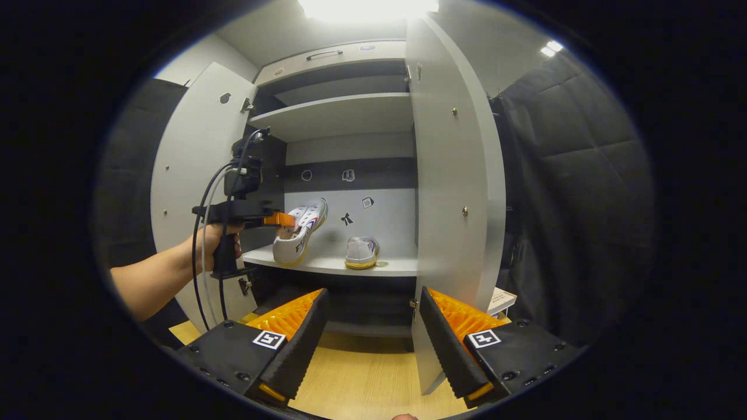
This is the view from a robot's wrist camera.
At what distance from the camera does the white shoe at <362, 244> appear? Tell me briefly. Close to 38.3 centimetres.
Would the white shoe at <362, 244> go between two walls 4 centimetres apart? (Y/N) N
